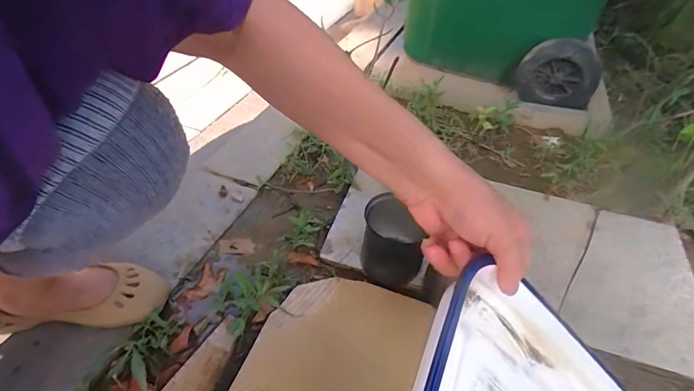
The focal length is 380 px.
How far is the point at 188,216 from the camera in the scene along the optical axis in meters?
0.69

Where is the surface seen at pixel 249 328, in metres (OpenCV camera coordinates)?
(-0.141, 0.192, 0.547)

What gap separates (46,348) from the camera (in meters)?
0.51

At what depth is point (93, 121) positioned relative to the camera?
25.3 centimetres

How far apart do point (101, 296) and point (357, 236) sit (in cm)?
39.2

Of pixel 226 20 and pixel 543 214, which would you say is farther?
pixel 543 214

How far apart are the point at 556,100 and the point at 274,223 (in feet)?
2.85

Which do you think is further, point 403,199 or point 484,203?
point 403,199

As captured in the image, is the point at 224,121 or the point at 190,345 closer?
the point at 190,345

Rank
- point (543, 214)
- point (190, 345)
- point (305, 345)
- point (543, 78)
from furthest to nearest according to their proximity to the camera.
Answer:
point (543, 78), point (543, 214), point (305, 345), point (190, 345)

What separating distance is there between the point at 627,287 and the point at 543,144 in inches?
16.18

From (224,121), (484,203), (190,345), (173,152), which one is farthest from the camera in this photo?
(224,121)

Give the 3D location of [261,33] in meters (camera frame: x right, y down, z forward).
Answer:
(-0.071, -0.134, 0.313)

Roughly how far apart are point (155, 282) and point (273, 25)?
44.1 centimetres

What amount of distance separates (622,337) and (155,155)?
65.9cm

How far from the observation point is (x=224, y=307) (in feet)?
1.87

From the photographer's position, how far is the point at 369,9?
1.75m

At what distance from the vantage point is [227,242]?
0.66 metres

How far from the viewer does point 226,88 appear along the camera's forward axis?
1.35m

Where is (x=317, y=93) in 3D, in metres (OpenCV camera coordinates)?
(-0.024, -0.083, 0.307)

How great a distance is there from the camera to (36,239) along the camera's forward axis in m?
0.28

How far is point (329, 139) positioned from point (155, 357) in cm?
40.4

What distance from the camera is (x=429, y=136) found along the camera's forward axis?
28.5 cm
